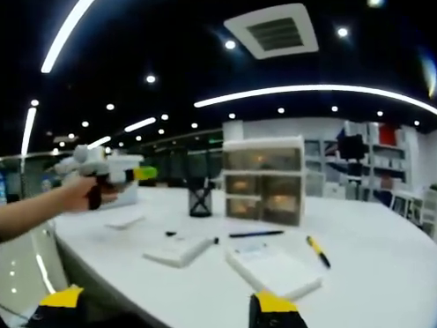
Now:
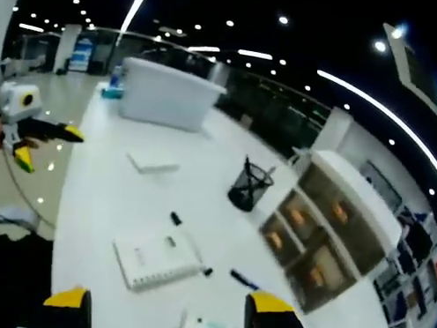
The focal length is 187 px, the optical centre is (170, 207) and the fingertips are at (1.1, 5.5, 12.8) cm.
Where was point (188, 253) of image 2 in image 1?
[197, 237]
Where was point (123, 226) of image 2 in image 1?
[140, 250]
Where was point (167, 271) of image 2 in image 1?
[195, 246]
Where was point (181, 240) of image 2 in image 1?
[185, 236]
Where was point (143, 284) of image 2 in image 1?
[185, 258]
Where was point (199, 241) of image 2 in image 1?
[196, 235]
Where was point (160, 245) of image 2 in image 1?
[176, 242]
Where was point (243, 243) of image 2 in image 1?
[224, 225]
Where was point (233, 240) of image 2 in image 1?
[215, 227]
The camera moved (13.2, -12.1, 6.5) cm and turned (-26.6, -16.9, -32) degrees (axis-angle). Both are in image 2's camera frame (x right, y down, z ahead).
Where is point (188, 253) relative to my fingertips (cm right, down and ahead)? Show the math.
Same point in image 1: (197, 237)
Lens distortion: small
Without the rotation = (197, 237) rotated by (26.6, 16.9, 32) degrees = (259, 179)
Parallax in y = 179 - 253 = -74 px
Pixels from centre = 179 - 207 = -28 px
Depth = (focal length · move down - pixels from centre · move ahead) / parallax = (187 · (-12.1) - (-28) · 6.5) / (-74) = (-2262.7 - (-182)) / (-74) = -2080.7 / (-74) = 28.1 cm
Right of the camera ≈ 2.7 cm
Down from the camera ≈ 7.1 cm
Offset = (right, down, depth) - fingertips = (2.7, 7.1, 28.1) - (1.1, 5.5, 12.8) = (1.6, 1.6, 15.3) cm
Is that point where the fingertips would close? no
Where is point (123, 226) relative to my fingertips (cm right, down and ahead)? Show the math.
Same point in image 1: (140, 250)
Lens distortion: small
Without the rotation = (140, 250) rotated by (26.6, 16.9, 32) degrees = (200, 158)
Parallax in x = 200 - 123 = 77 px
Pixels from centre = 200 - 170 = 30 px
Depth = (focal length · move right - pixels from centre · move ahead) / parallax = (187 · 13.2 - 30 · 6.5) / 77 = (2468.4 - 195) / 77 = 2273.4 / 77 = 29.5 cm
Right of the camera ≈ -7.6 cm
Down from the camera ≈ 3.0 cm
Offset = (right, down, depth) - fingertips = (-7.6, 3.0, 29.5) - (1.1, 5.5, 12.8) = (-8.7, -2.5, 16.7) cm
Is that point where the fingertips would close? no
